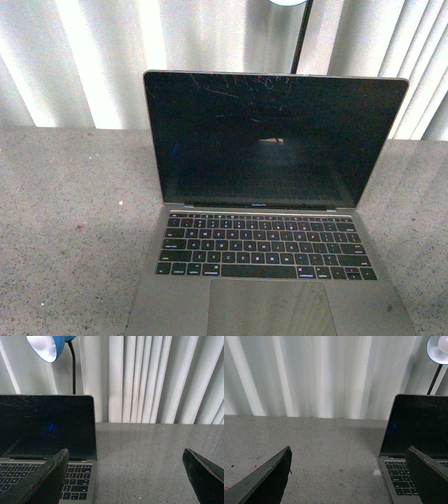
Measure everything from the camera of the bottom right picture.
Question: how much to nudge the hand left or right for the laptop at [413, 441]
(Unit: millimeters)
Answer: From here, 214 mm right.

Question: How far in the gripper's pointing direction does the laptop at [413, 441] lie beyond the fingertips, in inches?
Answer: Around 9.4 in to go.

